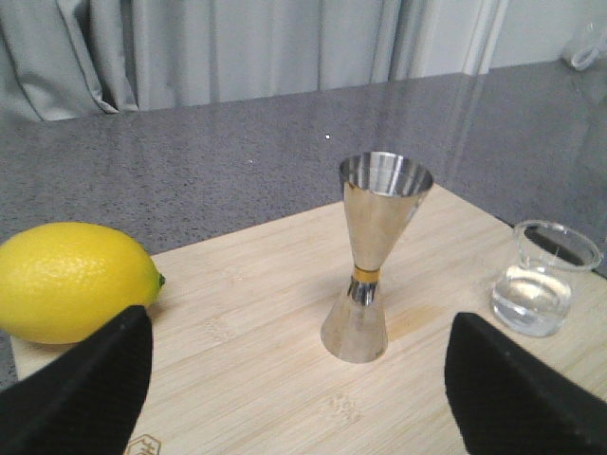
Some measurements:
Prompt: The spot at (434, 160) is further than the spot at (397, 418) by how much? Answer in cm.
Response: about 32.6 centimeters

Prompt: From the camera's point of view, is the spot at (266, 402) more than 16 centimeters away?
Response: yes

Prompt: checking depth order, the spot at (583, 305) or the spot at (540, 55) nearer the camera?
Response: the spot at (583, 305)

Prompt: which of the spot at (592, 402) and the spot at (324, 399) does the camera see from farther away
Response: the spot at (324, 399)

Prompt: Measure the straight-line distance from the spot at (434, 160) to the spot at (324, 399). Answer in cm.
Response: about 38.8 centimeters

